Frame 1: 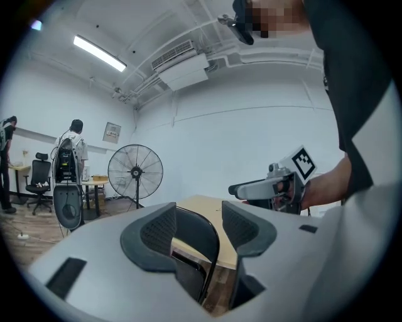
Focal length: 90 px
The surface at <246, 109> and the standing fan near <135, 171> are 1.95 metres apart.
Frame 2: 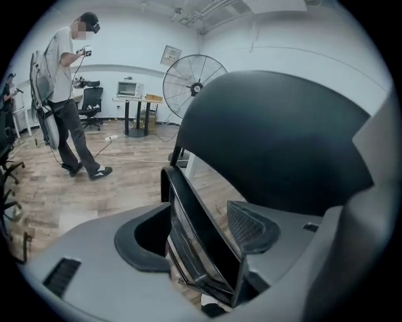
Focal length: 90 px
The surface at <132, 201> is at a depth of 0.76 metres.
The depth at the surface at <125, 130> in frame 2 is 1.66 metres.
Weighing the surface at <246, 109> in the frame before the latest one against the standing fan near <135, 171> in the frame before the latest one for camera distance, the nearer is the standing fan near <135, 171> in the frame before the latest one.
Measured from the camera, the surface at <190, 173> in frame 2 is 0.64 metres away.
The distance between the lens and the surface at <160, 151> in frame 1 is 2.09 metres.
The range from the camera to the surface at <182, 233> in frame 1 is 0.44 metres.
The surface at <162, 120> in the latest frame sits 2.83 metres from the camera.
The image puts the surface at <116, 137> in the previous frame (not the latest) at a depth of 2.37 metres.
